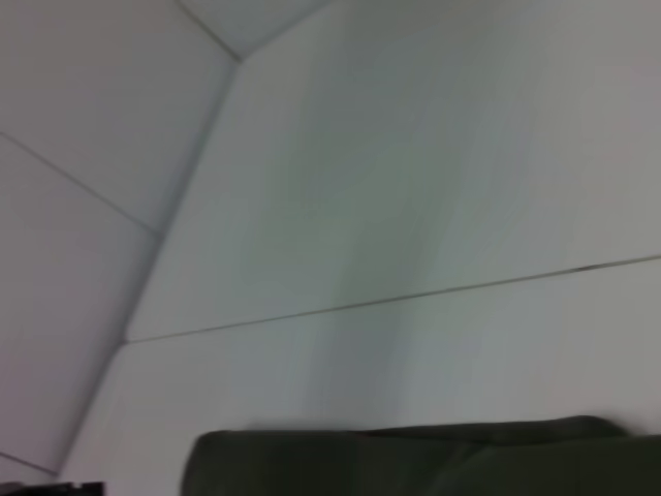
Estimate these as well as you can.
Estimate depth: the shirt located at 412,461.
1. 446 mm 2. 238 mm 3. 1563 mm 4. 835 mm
1
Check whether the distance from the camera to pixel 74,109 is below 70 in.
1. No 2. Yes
2
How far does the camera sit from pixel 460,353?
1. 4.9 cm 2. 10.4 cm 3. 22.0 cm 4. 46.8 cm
4
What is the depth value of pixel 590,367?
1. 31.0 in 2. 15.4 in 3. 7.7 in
2
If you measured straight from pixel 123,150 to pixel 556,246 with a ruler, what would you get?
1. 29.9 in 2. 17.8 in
1
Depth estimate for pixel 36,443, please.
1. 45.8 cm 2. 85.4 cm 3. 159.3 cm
2
